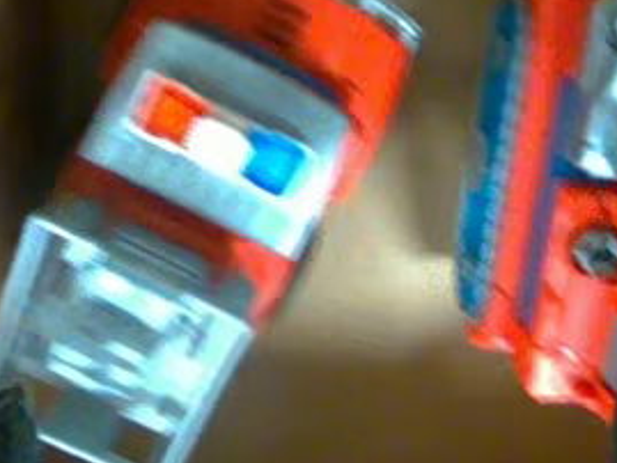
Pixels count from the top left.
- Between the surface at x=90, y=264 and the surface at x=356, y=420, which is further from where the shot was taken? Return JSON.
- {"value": "surface at x=356, y=420"}
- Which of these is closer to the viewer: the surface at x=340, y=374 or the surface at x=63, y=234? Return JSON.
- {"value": "surface at x=63, y=234"}
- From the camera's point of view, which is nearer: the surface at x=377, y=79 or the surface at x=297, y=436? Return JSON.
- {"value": "surface at x=377, y=79"}
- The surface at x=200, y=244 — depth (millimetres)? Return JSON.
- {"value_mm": 135}
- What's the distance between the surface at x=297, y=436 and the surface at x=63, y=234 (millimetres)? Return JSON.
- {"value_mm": 129}
